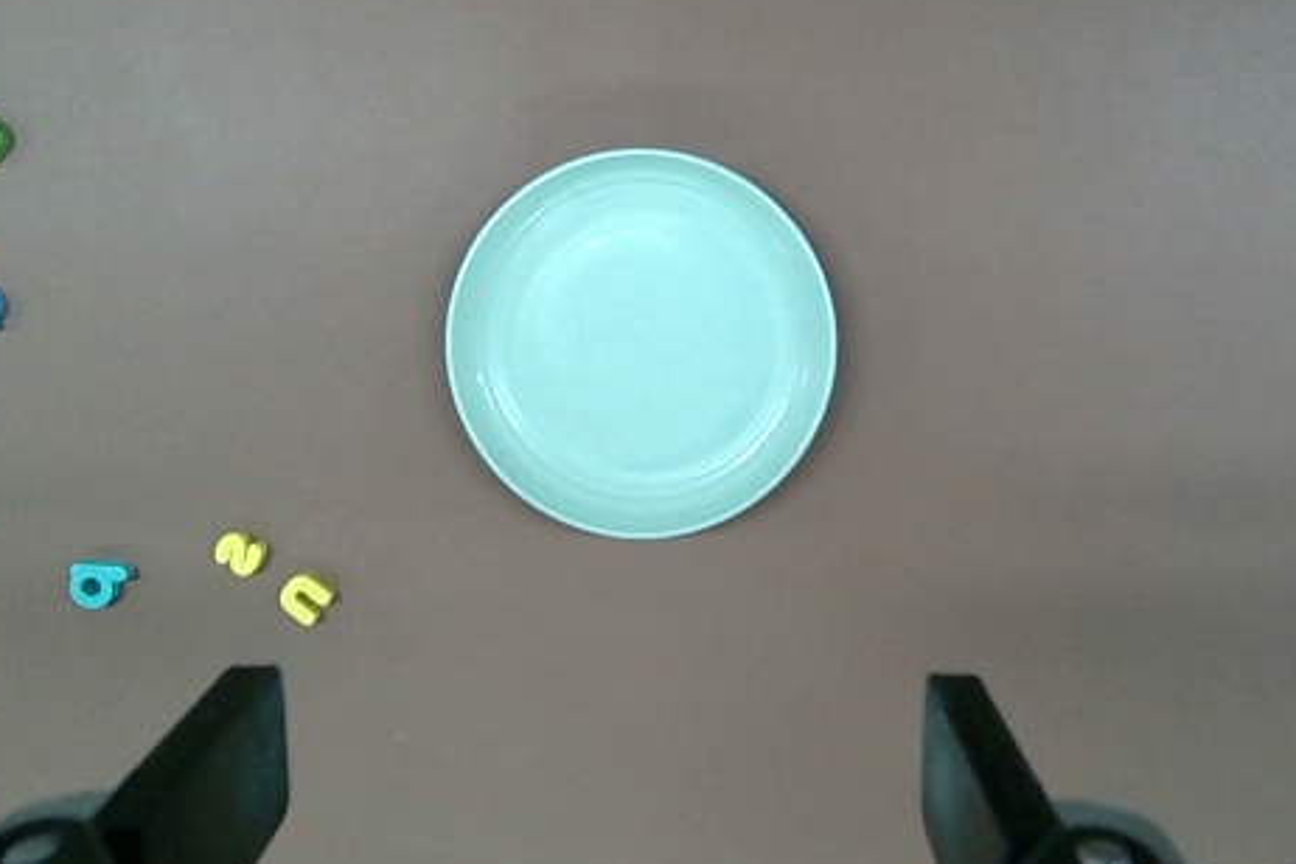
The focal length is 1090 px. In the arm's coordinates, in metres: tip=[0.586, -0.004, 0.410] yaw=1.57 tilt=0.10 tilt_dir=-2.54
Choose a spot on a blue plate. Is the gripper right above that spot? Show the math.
Blue plate: pixel (638, 309)
Where the gripper would land: (704, 391)
Error right in the picture ≈ -0.034 m
Error up in the picture ≈ 0.043 m
Picture right, in the arm's axes = (cos(yaw), sin(yaw)) = (cos(1.57), sin(1.57)) = (0.001, 1.000)
Picture up, in the arm's axes = (-sin(yaw), cos(yaw)) = (-1.000, 0.001)
Move = error right * picture right + error up * picture up = -0.034 * (0.001, 1.000) + 0.043 * (-1.000, 0.001) = (-0.043, -0.034) m
New position = tip + move = (0.586, -0.004) + (-0.043, -0.034) = (0.543, -0.038) m
Length of the move = sqrt((-0.043)^2 + (-0.034)^2) = 0.055 m
Lined up (within 0.02 m)? 0.055 >= 0.02, so no
